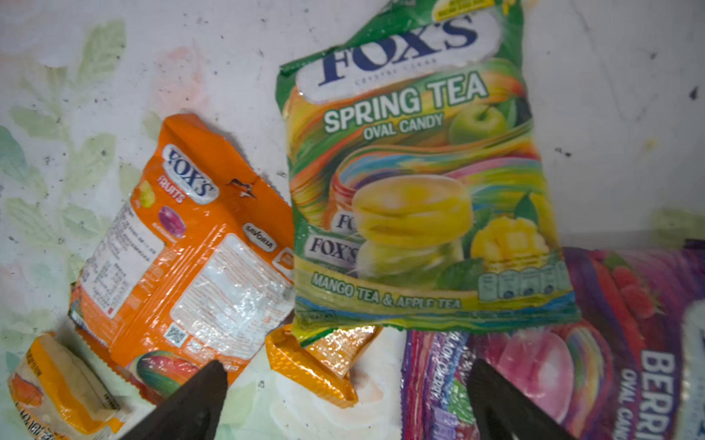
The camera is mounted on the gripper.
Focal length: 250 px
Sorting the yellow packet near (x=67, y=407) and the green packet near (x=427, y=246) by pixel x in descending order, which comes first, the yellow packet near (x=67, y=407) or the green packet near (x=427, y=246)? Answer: the green packet
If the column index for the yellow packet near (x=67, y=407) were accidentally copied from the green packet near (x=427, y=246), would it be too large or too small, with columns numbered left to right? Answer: too large
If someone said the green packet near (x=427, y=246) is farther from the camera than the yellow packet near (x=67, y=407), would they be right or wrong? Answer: wrong
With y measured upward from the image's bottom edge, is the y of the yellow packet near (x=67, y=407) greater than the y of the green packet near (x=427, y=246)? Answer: no
